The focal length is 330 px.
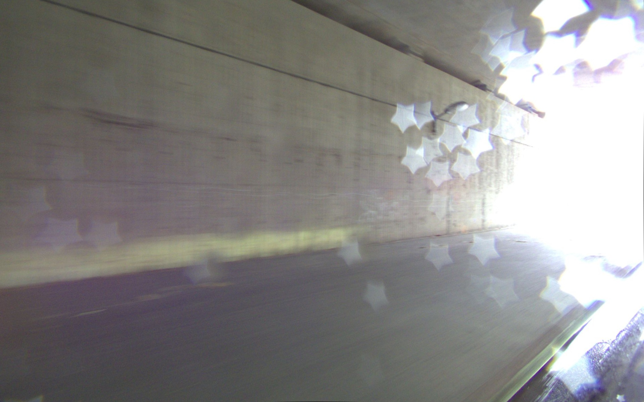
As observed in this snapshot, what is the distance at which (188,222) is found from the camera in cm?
585

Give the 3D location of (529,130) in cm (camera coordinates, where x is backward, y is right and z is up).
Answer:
(-1665, 1058, 322)

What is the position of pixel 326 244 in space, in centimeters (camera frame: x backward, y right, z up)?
(-799, 22, -109)

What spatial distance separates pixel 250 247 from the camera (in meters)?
6.66

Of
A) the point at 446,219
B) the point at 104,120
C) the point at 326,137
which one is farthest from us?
the point at 446,219

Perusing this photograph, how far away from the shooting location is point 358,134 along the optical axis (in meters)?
8.60

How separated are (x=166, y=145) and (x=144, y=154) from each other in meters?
0.37

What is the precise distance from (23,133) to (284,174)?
13.9ft

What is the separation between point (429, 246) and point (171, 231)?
6.28 metres

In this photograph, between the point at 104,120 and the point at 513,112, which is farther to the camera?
the point at 513,112

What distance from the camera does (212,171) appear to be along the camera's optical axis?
6.11 m

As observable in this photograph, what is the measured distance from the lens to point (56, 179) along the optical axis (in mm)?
4640

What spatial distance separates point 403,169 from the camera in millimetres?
9897

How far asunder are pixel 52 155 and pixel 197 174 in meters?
2.03

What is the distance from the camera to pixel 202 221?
19.8 ft

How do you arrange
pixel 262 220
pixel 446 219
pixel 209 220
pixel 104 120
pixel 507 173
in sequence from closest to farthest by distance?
pixel 104 120 < pixel 209 220 < pixel 262 220 < pixel 446 219 < pixel 507 173

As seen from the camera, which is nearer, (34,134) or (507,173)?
(34,134)

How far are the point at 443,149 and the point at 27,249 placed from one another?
432 inches

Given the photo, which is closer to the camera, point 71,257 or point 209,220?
point 71,257

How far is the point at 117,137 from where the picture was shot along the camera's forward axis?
5135 millimetres

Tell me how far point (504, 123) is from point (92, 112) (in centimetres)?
1530

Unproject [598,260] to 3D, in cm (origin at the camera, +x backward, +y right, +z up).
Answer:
(-748, 631, -137)

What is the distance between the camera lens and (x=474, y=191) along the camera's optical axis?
12.9 metres
